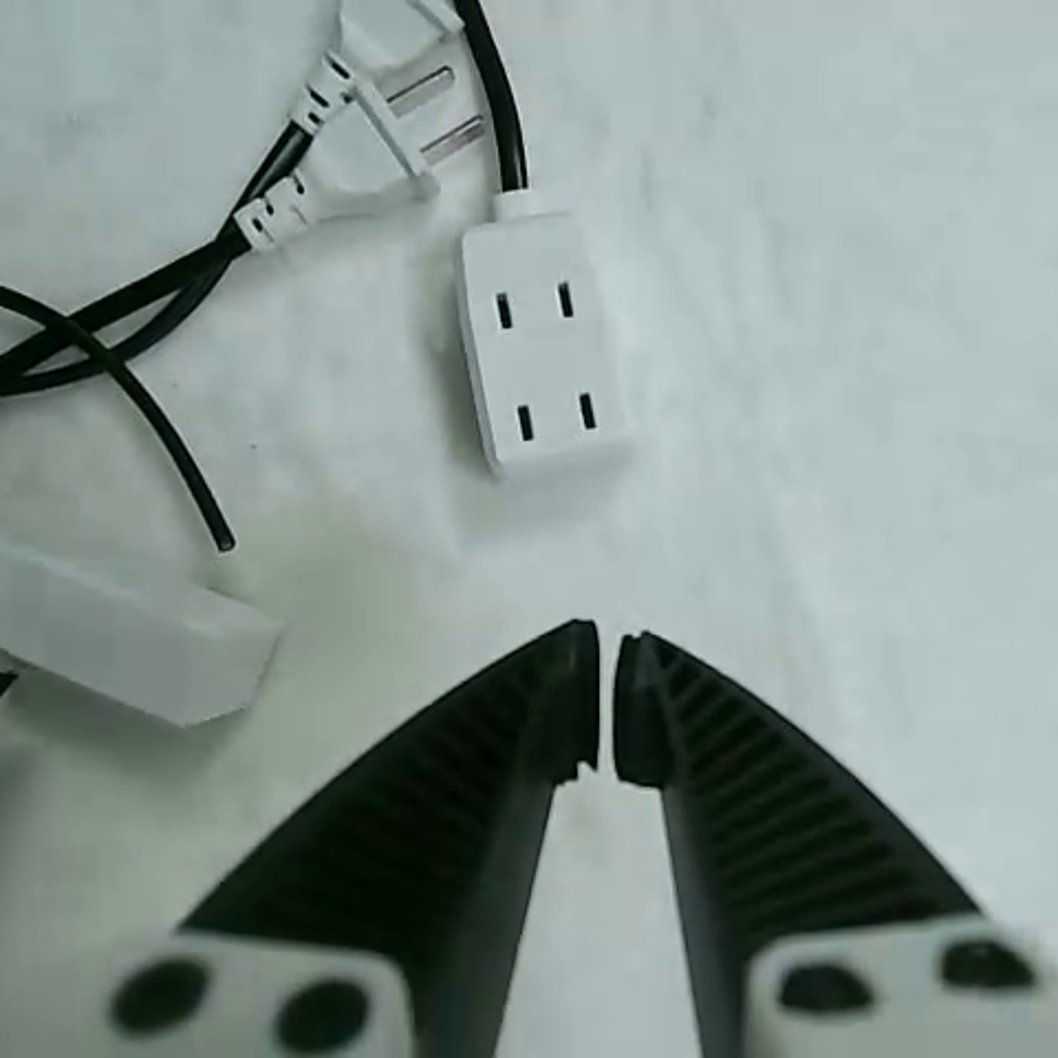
Straight-line distance, the plain-sided block located at 113,629 to the four-slot outlet located at 536,340: 9.6 cm.
